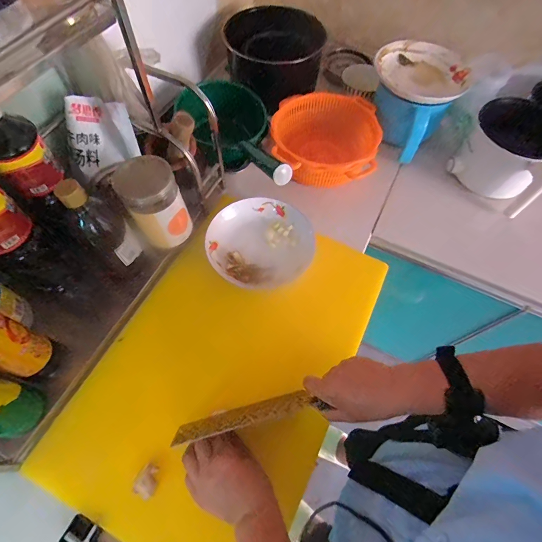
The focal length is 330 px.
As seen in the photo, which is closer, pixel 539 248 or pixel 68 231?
pixel 68 231

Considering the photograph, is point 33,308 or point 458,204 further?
point 458,204

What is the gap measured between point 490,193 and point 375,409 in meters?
0.568

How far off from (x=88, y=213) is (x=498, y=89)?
875 millimetres

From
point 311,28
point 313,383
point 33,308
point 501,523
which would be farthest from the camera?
point 311,28

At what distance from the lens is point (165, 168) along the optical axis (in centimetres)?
48.7

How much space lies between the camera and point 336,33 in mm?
904

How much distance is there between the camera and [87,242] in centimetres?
55.9

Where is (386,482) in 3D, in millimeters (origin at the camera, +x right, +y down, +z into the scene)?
(139, 256, 396)

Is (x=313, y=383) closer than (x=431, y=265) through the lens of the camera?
Yes

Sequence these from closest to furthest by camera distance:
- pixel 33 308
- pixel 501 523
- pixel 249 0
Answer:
pixel 501 523 → pixel 33 308 → pixel 249 0

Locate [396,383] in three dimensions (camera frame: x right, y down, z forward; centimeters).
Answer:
(14.6, 13.2, 38.2)

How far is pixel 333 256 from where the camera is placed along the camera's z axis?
61.6 cm

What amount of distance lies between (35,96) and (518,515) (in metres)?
0.736

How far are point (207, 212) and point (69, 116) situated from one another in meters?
0.260

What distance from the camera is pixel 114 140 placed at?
0.555 m

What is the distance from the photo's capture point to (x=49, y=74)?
50.3cm

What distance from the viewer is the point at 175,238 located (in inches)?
20.92

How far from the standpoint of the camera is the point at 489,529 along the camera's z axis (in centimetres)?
22.2

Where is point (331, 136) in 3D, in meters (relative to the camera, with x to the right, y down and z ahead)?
(0.139, -0.309, 0.757)

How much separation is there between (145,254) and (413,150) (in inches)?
23.20

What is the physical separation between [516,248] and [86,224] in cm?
92.6

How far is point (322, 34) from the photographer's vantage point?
2.390 feet
